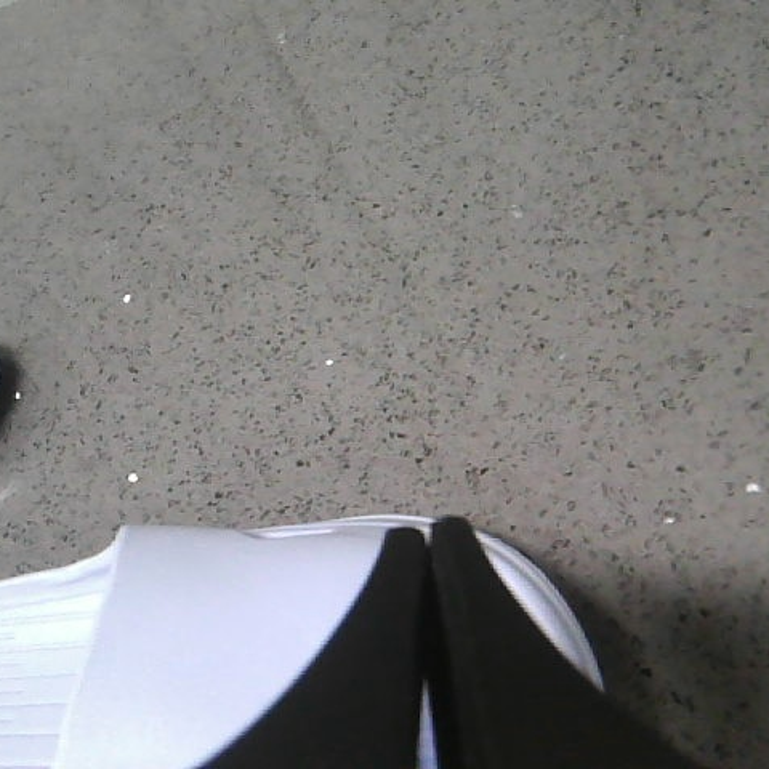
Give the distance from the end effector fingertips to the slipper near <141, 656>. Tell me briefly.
I'd put it at 11.0 cm.
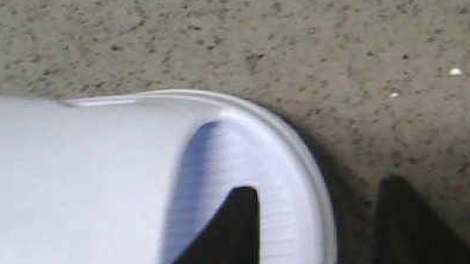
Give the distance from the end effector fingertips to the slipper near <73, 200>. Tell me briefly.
I'd put it at 9.5 cm.
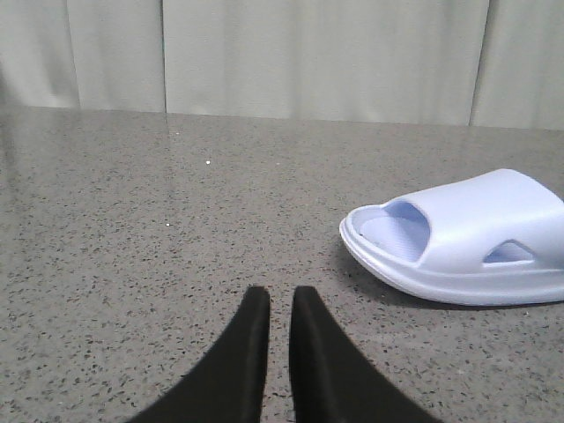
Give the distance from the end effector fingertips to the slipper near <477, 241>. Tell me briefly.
I'd put it at 17.3 cm.
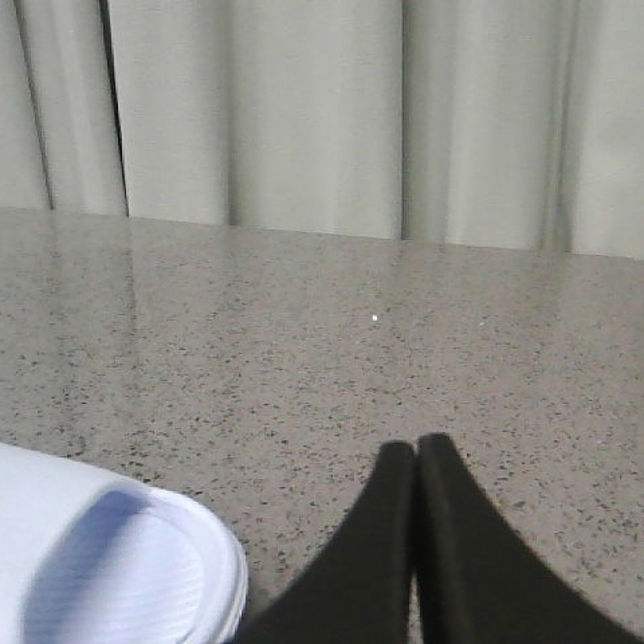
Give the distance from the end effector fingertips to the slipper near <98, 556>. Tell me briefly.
I'd put it at 13.8 cm.
